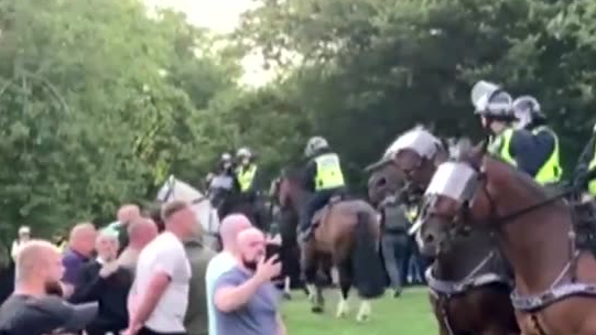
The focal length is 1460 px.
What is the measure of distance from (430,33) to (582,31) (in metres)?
6.29

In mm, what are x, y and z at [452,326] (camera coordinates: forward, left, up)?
(12202, -1294, -1336)

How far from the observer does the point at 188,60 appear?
179 feet

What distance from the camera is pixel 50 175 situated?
31688 millimetres

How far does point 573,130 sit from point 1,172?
15.1m

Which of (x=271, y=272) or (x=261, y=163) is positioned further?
(x=261, y=163)

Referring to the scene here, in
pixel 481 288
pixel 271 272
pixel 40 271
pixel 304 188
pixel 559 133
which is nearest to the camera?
pixel 40 271

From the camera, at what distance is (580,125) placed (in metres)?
37.7

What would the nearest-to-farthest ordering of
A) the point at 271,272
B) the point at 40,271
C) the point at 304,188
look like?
the point at 40,271 → the point at 271,272 → the point at 304,188

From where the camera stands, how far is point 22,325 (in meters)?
5.33

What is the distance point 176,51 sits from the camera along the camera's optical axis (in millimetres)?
53825

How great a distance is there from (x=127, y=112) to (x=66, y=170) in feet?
15.8

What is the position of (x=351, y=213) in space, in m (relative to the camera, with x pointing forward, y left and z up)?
(24.16, -0.89, -0.76)

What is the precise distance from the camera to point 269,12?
132 feet

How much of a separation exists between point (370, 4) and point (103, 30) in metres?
7.70

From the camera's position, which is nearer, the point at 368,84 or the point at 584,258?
the point at 584,258

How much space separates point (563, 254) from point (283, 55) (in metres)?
30.1

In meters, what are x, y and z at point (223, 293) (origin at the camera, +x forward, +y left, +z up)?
(9.96, 0.51, -0.86)

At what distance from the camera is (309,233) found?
2499 cm

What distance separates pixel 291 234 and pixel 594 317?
16567 mm

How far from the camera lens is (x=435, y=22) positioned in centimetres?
3783

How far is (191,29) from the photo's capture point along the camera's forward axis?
179ft

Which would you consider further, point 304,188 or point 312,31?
point 312,31
